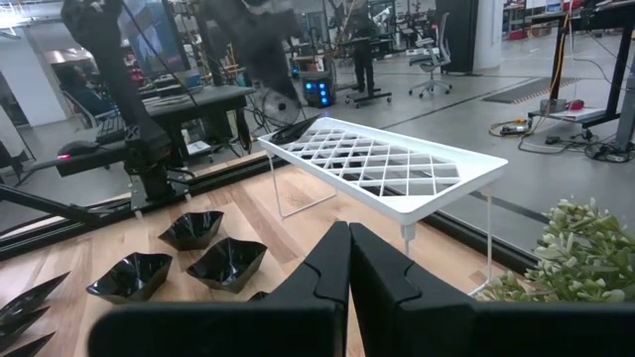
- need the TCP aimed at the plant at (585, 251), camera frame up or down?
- down
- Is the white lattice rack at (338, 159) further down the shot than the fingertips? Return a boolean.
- false
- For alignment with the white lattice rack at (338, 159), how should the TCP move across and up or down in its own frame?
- 1.4 cm right; 6.1 cm down
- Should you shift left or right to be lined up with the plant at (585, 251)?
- right
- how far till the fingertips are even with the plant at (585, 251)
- about 2.7 cm
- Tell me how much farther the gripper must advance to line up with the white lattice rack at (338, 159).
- about 28.5 cm
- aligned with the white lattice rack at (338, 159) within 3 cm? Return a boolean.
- false
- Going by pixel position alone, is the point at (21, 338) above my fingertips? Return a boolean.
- false
